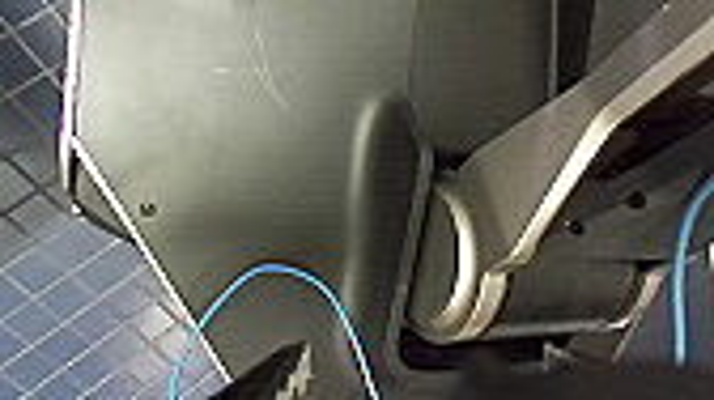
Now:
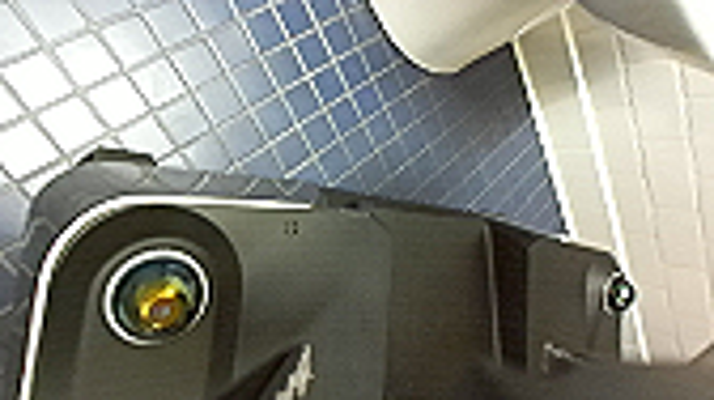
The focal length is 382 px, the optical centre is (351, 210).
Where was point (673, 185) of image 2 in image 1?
out of view
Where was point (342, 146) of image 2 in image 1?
out of view
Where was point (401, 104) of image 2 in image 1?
out of view
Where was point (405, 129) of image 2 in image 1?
out of view
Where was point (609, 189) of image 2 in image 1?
out of view
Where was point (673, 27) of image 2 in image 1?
out of view
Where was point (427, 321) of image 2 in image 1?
[473, 21]
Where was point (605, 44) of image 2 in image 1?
out of view
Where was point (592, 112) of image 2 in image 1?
out of view
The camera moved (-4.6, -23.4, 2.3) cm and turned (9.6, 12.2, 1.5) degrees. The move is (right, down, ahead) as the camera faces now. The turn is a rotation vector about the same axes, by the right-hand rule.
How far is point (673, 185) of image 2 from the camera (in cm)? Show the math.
In image 1: out of view, so can't triangulate
Estimated depth ≈ 75.5 cm
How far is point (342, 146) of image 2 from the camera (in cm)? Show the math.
In image 1: out of view, so can't triangulate
Estimated depth ≈ 60.7 cm
